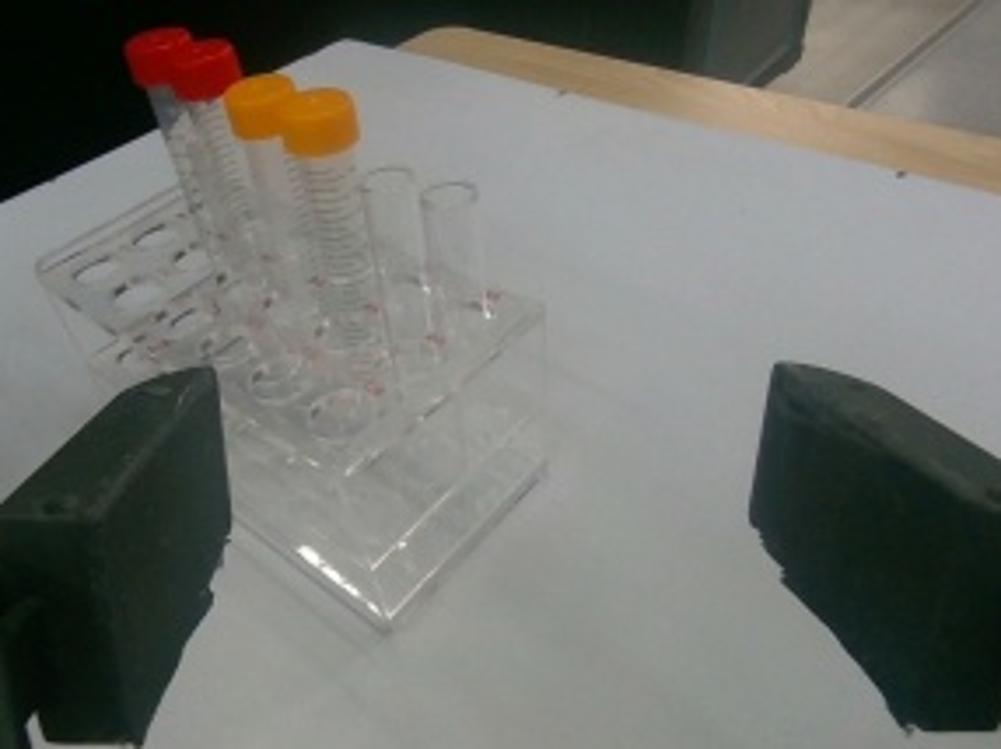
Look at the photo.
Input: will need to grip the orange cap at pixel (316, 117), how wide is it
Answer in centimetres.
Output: 1.9
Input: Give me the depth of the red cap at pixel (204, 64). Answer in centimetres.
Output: 21.9
